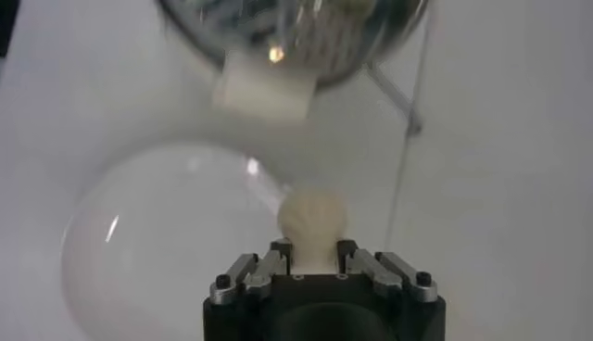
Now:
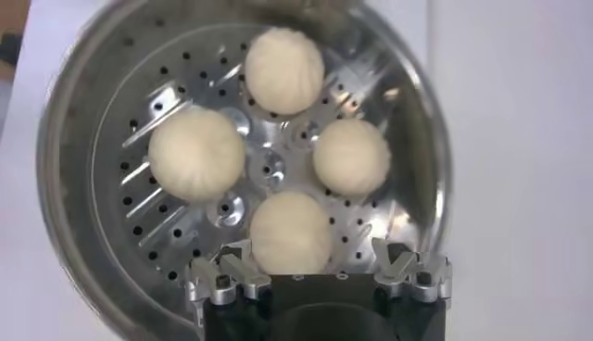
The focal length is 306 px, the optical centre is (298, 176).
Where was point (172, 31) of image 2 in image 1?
out of view
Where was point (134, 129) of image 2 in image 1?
out of view
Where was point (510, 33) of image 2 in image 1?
out of view
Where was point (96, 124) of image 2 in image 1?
out of view
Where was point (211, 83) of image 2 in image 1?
out of view
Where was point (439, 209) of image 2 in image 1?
[423, 0]
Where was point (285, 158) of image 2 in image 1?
out of view
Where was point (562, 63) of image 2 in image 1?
out of view
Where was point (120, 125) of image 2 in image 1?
out of view
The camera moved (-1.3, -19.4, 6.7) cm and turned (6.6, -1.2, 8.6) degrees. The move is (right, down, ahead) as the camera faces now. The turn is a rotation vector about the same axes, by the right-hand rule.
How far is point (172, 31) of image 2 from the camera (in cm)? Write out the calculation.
Match in image 1: out of view, so can't triangulate
Depth ~ 26.7 cm
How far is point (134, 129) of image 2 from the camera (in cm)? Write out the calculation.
Match in image 1: out of view, so can't triangulate
Depth ~ 25.5 cm
